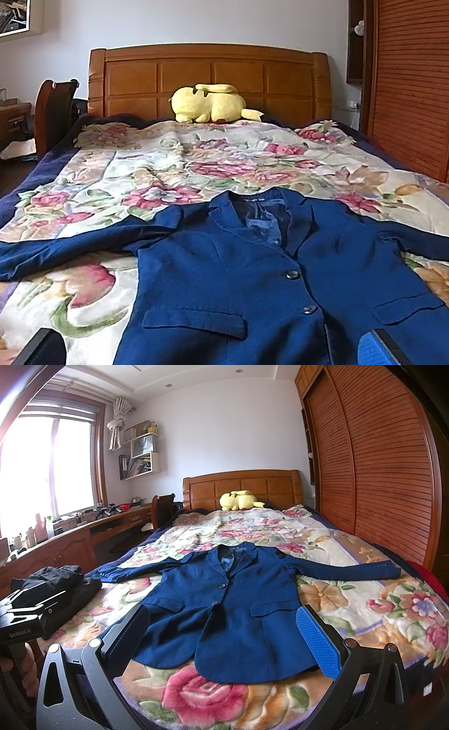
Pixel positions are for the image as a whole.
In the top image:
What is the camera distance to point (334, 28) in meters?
2.003

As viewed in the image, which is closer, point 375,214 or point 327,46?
point 375,214

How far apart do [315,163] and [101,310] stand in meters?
0.969

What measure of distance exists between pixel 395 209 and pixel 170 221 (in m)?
0.575

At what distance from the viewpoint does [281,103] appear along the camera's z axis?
2.006m

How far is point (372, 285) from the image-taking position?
0.491m

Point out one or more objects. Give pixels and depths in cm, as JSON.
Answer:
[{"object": "floral blanket", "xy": [116, 172], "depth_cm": 112.1}]

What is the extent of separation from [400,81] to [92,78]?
1640mm

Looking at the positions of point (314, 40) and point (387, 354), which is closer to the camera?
point (387, 354)

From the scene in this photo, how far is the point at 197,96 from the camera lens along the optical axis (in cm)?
173.0

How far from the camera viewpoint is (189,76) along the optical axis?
1.934 meters

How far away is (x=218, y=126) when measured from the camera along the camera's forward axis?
5.596ft

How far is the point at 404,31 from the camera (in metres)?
1.348

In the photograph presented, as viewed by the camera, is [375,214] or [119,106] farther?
[119,106]

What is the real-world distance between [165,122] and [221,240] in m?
1.187

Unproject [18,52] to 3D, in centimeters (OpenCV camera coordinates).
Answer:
(-126.5, -86.8, 181.3)

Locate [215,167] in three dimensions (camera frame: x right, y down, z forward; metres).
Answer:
(-0.031, -0.052, 1.202)

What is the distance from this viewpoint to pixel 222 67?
1.949 m
